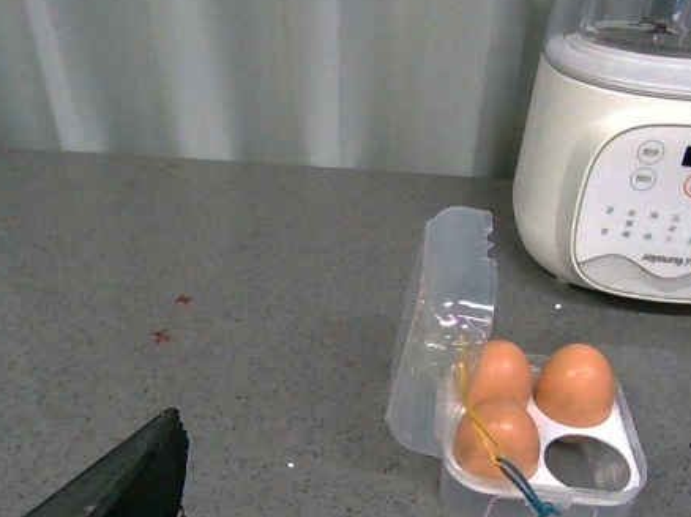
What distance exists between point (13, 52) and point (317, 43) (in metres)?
0.331

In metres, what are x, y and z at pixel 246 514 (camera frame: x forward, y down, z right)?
(0.306, 0.126, -0.049)

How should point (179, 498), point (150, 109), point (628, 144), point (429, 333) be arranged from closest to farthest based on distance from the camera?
point (179, 498) → point (429, 333) → point (628, 144) → point (150, 109)

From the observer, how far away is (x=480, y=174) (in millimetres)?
707

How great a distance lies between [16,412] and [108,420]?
0.055m

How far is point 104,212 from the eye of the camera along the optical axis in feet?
2.072

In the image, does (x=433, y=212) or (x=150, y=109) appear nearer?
(x=433, y=212)

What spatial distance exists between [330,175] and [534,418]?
466 mm

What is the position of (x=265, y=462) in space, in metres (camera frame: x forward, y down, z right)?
(0.336, 0.110, -0.043)

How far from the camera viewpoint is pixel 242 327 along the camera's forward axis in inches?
17.76

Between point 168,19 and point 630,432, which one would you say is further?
point 168,19

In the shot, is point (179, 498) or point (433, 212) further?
point (433, 212)

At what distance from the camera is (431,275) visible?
0.832 feet

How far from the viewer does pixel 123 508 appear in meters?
0.079

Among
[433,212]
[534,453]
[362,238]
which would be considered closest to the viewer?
[534,453]

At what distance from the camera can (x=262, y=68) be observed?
685 millimetres

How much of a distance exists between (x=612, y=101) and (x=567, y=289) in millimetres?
161

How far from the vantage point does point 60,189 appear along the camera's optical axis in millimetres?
682

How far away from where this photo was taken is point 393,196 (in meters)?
0.685

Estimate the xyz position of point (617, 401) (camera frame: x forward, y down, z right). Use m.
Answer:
(0.320, 0.075, 0.144)

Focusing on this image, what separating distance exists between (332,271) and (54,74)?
417mm

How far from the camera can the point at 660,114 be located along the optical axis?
15.58 inches

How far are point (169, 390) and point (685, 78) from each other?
387 mm
